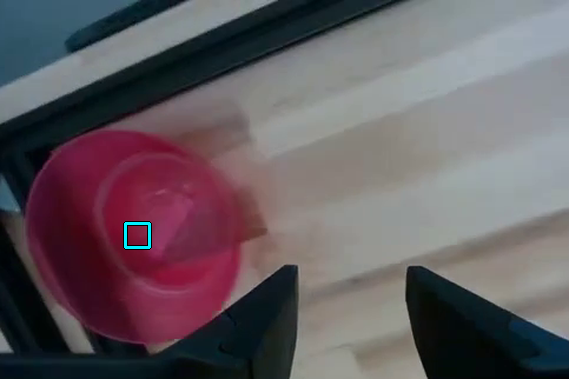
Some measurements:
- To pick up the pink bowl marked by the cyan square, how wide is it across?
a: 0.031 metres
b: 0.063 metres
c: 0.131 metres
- c
